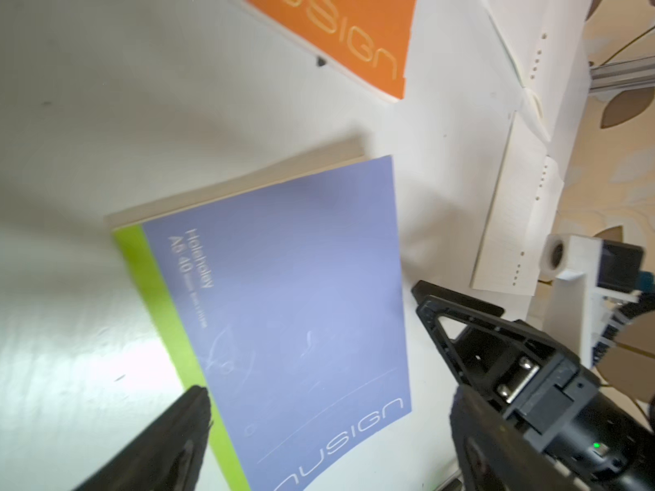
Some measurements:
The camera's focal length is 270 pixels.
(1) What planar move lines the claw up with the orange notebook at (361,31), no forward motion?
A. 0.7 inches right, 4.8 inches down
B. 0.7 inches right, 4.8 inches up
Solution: B
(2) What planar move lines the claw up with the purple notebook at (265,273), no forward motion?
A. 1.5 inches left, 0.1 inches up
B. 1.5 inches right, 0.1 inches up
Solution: A
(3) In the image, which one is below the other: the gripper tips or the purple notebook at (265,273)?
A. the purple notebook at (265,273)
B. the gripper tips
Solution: B
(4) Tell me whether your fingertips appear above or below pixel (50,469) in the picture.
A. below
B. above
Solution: B
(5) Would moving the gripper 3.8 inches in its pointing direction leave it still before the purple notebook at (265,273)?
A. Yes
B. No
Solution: B
